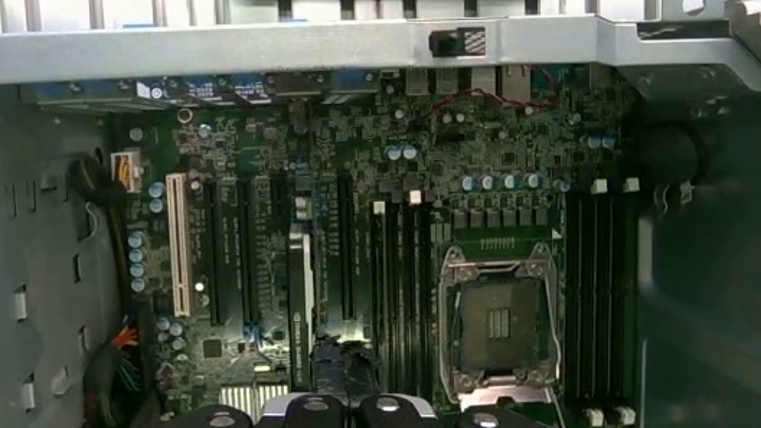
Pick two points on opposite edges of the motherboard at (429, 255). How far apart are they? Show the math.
True size ≈ 32.2 cm
Edge pixels: (128, 250), (632, 259)
Apparent size = √((632 - 128)² + (259 - 250)²) = 504 px
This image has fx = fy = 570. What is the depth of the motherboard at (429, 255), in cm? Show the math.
Depth = focal length · true size / apparent size = 570 · 32.2 / 504 = 36.4 cm
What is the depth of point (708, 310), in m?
0.306
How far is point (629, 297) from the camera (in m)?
0.367
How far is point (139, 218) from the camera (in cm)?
35.2
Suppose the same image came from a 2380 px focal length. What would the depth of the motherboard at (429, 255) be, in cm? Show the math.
Depth = focal length · true size / apparent size = 2380 · 32.2 / 504 = 152.1 cm
